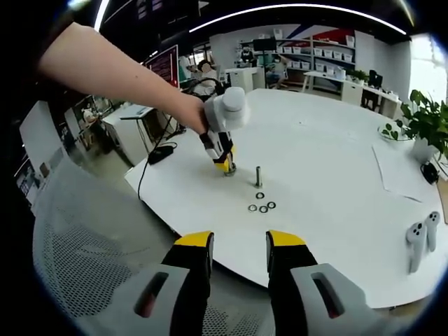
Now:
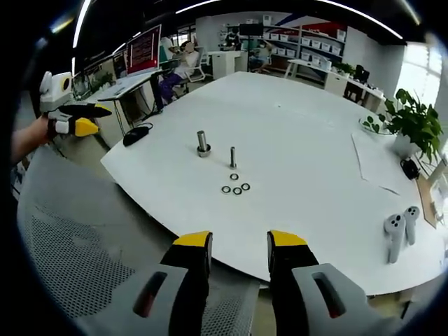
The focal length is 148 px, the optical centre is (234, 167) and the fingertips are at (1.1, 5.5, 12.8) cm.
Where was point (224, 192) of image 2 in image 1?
[251, 210]
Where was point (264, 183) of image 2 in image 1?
[289, 199]
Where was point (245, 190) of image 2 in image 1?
[271, 208]
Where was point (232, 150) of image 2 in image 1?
[258, 170]
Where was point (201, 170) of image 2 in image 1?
[227, 189]
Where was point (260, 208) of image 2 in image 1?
[285, 225]
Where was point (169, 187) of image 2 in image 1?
[195, 206]
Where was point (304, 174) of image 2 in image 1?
[328, 190]
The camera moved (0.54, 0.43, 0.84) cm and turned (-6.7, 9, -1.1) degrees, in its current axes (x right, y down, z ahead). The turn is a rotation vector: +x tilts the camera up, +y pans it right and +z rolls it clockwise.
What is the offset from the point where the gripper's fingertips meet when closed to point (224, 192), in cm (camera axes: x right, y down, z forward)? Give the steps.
In image 1: (251, 210)
Lens distortion: small
Without the rotation = (251, 210) rotated by (6.7, -9, 1.1) degrees = (227, 192)
Shift in x = 227 - 224 = 3 px, too small to triangulate
Depth: about 30.3 cm
Right of the camera = (x - centre x) * depth / focal length = (224 - 234) * 30.3 / 148 = -2.0 cm
Down from the camera = (y - centre y) * depth / focal length = (192 - 167) * 30.3 / 148 = 5.1 cm
From the fingertips = (right, down, depth) - fingertips = (-2.0, 5.1, 30.3) - (1.1, 5.5, 12.8) = (-3.1, -0.4, 17.5) cm
If I closed now, would that point be between the fingertips? no
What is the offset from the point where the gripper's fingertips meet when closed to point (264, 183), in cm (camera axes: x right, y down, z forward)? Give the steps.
In image 1: (289, 199)
Lens distortion: small
Without the rotation = (289, 199) rotated by (6.7, -9, 1.1) degrees = (263, 181)
Shift in y = 181 - 183 = -2 px, too small to triangulate
Depth: about 31.8 cm
Right of the camera: about 6.7 cm
Down from the camera: about 3.4 cm
From the fingertips = (right, down, depth) - fingertips = (6.7, 3.4, 31.8) - (1.1, 5.5, 12.8) = (5.6, -2.1, 19.0) cm
If I closed now, would that point be between the fingertips? no
